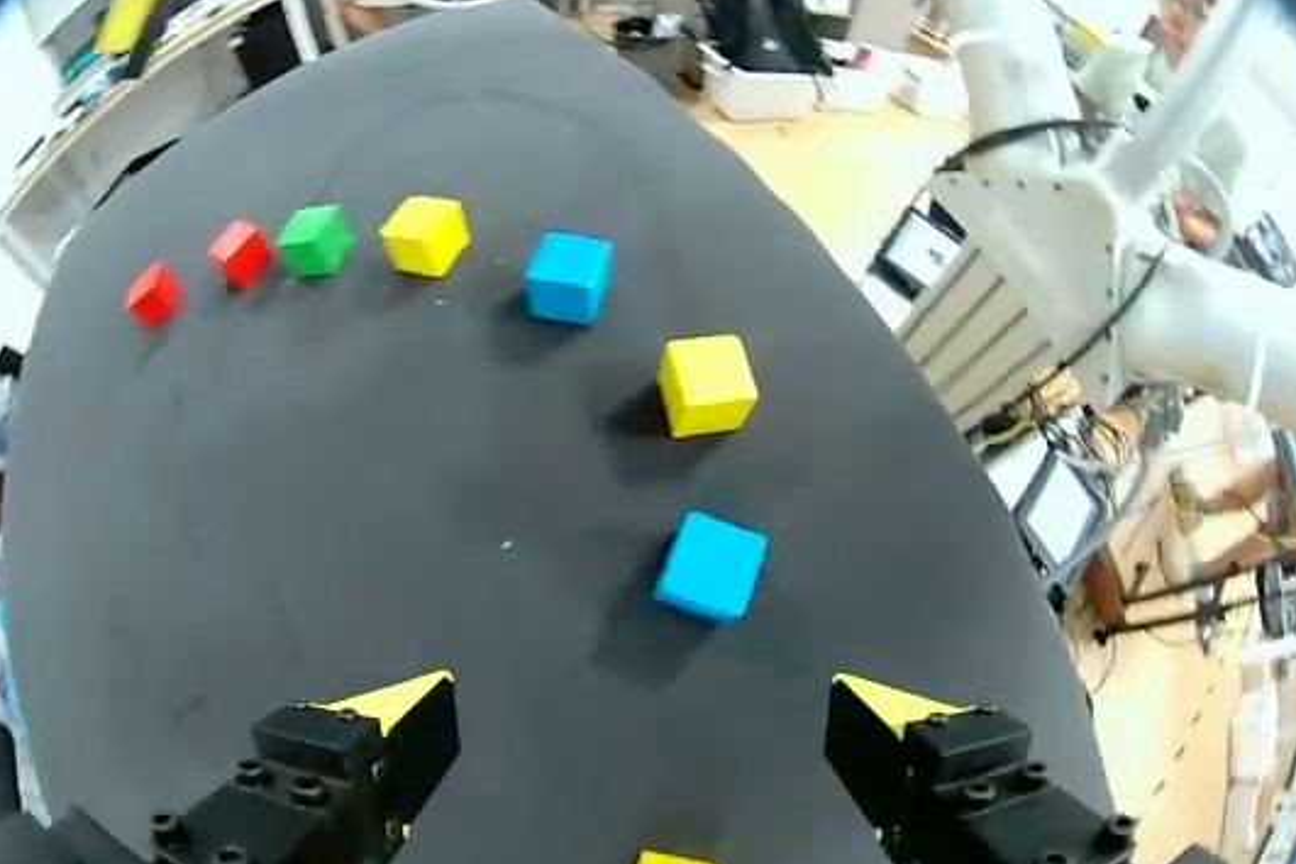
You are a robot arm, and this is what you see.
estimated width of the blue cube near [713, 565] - 3.2 centimetres
